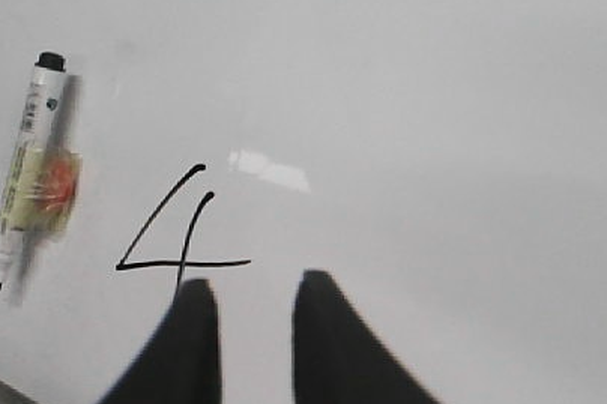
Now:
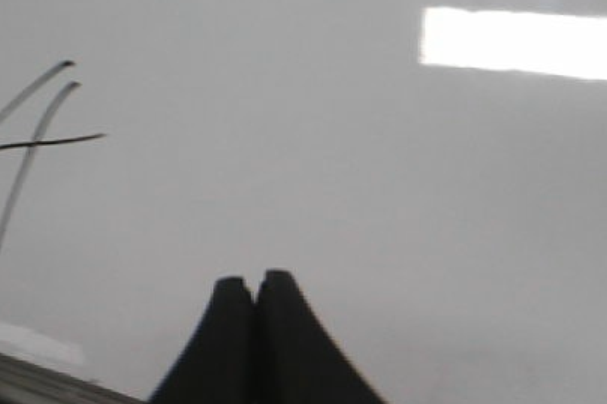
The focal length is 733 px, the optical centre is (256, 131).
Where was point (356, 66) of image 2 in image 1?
[550, 200]
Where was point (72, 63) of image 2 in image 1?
[204, 168]
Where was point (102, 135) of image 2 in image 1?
[249, 262]
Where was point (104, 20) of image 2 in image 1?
[232, 112]
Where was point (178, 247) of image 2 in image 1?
out of view
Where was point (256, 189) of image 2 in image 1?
[430, 354]
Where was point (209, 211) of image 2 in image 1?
hidden
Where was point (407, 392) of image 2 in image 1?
out of view
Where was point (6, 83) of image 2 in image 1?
[144, 186]
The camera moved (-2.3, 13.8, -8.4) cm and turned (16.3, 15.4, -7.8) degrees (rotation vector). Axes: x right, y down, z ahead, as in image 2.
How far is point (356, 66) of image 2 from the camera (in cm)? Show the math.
Match in image 1: (550, 200)
Lens distortion: small
Corrected for the turn = (550, 200) rotated by (-16.3, -15.4, 7.8) degrees = (325, 438)
Parallax in y = 438 - 66 = 372 px
Pixels from centre = 438 - 131 = 307 px
Depth = (focal length × move down - pixels from centre × move ahead) / parallax = (733 × 13.8 - 307 × (-8.4)) / 372 = (10115.4 - (-2578.8)) / 372 = 12694.2 / 372 = 34.1 cm
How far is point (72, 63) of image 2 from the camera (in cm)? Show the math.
Match in image 1: (204, 168)
Lens distortion: small
Corrected for the turn = (204, 168) rotated by (-16.3, -15.4, 7.8) degrees = (-34, 373)
Parallax in y = 373 - 63 = 310 px
Pixels from centre = 373 - 131 = 242 px
Depth = (focal length × move down - pixels from centre × move ahead) / parallax = (733 × 13.8 - 242 × (-8.4)) / 310 = (10115.4 - (-2032.8)) / 310 = 12148.2 / 310 = 39.2 cm
